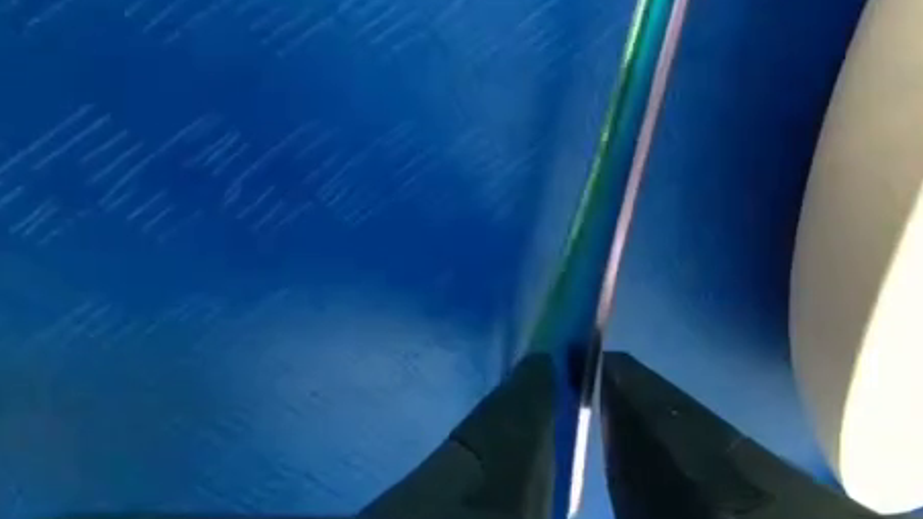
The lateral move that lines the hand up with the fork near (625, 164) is 7 mm right.
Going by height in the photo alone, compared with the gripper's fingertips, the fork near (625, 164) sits higher.
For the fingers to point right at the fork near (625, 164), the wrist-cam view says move up.
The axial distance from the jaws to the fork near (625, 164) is 13 mm.
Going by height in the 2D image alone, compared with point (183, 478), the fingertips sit higher.
